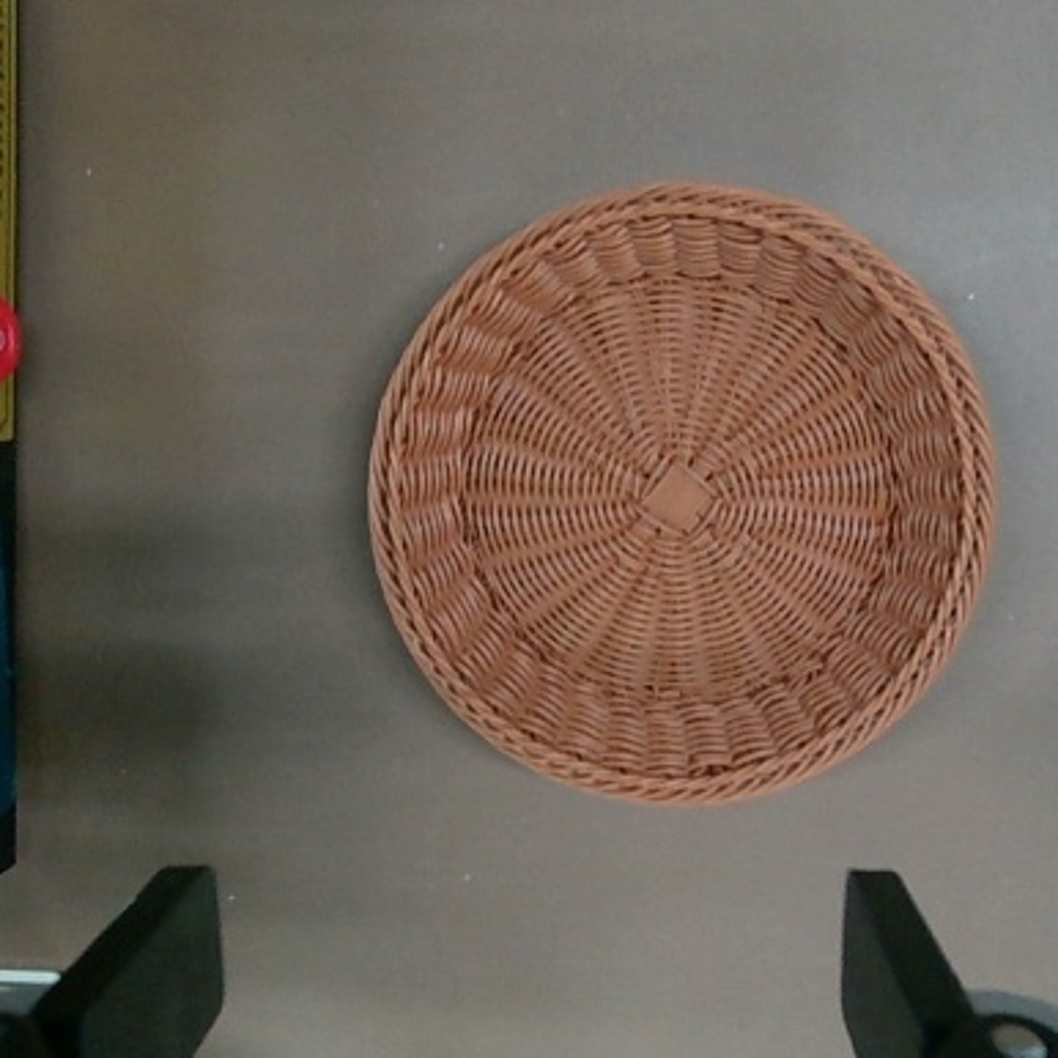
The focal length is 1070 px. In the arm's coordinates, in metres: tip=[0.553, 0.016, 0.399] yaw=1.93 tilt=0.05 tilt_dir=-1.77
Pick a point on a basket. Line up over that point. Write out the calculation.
Basket: pixel (681, 491)
Going straight down, the gripper lands at: (619, 542)
Gap right in the picture ≈ 0.031 m
Gap up in the picture ≈ 0.026 m
Picture right, in the arm's axes = (cos(yaw), sin(yaw)) = (cos(1.93), sin(1.93)) = (-0.352, 0.936)
Picture up, in the arm's axes = (-sin(yaw), cos(yaw)) = (-0.936, -0.352)
Move = gap right * picture right + gap up * picture up = 0.031 * (-0.352, 0.936) + 0.026 * (-0.936, -0.352) = (-0.035, 0.020) m
Target = tip + move = (0.553, 0.016) + (-0.035, 0.020) = (0.518, 0.036) m
Distance to move = sqrt((-0.035)^2 + 0.020^2) = 0.040 m
Lined up to begin with (within 0.02 m)? 0.040 >= 0.02, so no
